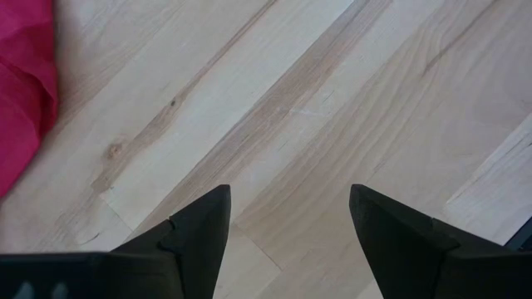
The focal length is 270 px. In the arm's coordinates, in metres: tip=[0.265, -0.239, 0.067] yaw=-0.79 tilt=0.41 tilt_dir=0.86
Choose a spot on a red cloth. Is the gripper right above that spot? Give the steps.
Red cloth: pixel (28, 78)
Going straight down, the gripper lands at: (287, 186)
Offset right in the image ≈ -0.174 m
Offset up in the image ≈ 0.074 m
Image right, in the arm's axes = (cos(yaw), sin(yaw)) = (cos(-0.79), sin(-0.79)) = (0.704, -0.710)
Image up, in the arm's axes = (-sin(yaw), cos(yaw)) = (0.710, 0.704)
Move = offset right · image right + offset up · image up = -0.174 · (0.704, -0.710) + 0.074 · (0.710, 0.704) = (-0.070, 0.176) m
Target = tip + move = (0.265, -0.239) + (-0.070, 0.176) = (0.195, -0.063) m
Distance to move = √((-0.070)² + 0.176²) = 0.189 m
Lined up (within 0.02 m)? 0.189 ≥ 0.02, so no
